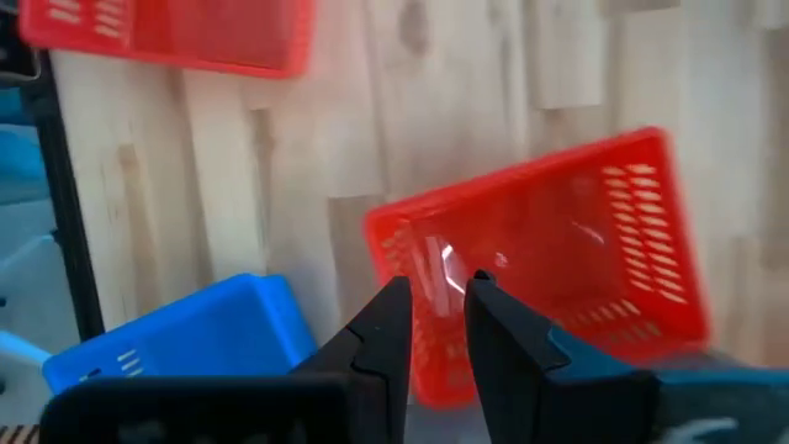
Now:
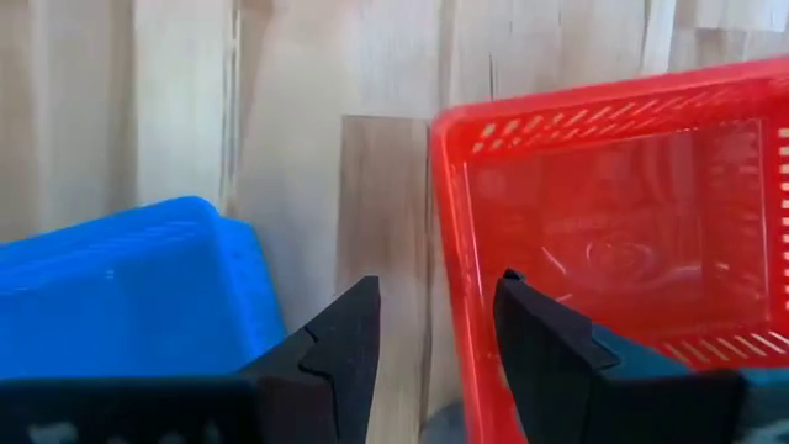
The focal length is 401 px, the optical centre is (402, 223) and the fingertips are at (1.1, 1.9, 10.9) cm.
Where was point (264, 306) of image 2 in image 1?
[294, 329]
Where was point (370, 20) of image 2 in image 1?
[333, 138]
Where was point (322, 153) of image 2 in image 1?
[318, 224]
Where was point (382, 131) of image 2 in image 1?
[352, 205]
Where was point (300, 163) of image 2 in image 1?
[305, 232]
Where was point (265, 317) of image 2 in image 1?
[296, 336]
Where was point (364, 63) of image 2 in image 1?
[334, 164]
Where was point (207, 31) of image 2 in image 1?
[238, 160]
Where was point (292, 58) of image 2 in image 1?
[291, 167]
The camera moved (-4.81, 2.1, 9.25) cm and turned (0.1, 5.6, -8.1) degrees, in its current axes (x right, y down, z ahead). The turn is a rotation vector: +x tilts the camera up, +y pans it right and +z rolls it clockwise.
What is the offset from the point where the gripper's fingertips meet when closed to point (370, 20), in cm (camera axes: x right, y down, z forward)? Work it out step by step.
In image 1: (333, 138)
Lens distortion: small
Without the rotation = (333, 138) rotated by (-0.1, -5.6, 8.1) degrees = (305, 125)
Parallax in y = 125 - 20 = 105 px
Pixels from centre = 125 - 223 = -98 px
Depth = (focal length · move down - pixels from centre · move ahead) / parallax = (401 · 2.1 - (-98) · 9.25) / 105 = (842.1 - (-906.5)) / 105 = 1748.6 / 105 = 16.7 cm
Right of the camera = (x - centre x) · depth / focal length = (370 - 402) · 16.7 / 401 = -1.3 cm
Down from the camera = (y - centre y) · depth / focal length = (20 - 223) · 16.7 / 401 = -8.5 cm
From the fingertips = (right, down, depth) - fingertips = (-1.3, -8.5, 16.7) - (1.1, 1.9, 10.9) = (-2.4, -10.4, 5.8) cm
Would the fingertips close on that exact spot? no
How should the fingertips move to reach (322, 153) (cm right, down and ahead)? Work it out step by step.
In image 1: (318, 224)
Lens distortion: small
Without the rotation = (318, 224) rotated by (-0.1, -5.6, 8.1) degrees = (277, 210)
Parallax in y = 210 - 153 = 57 px
Pixels from centre = 210 - 223 = -13 px
Depth = (focal length · move down - pixels from centre · move ahead) / parallax = (401 · 2.1 - (-13) · 9.25) / 57 = (842.1 - (-120.25)) / 57 = 962.35 / 57 = 16.9 cm
Right of the camera = (x - centre x) · depth / focal length = (322 - 402) · 16.9 / 401 = -3.4 cm
Down from the camera = (y - centre y) · depth / focal length = (153 - 223) · 16.9 / 401 = -3.0 cm
From the fingertips = (right, down, depth) - fingertips = (-3.4, -3.0, 16.9) - (1.1, 1.9, 10.9) = (-4.5, -4.9, 6.0) cm
Would the fingertips close on that exact spot? no
